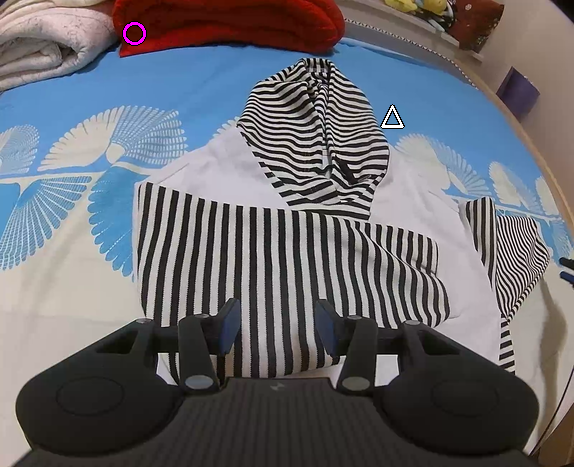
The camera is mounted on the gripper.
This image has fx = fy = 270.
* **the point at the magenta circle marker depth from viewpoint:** 44cm
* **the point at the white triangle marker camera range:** 48cm
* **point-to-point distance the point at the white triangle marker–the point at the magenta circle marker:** 66cm
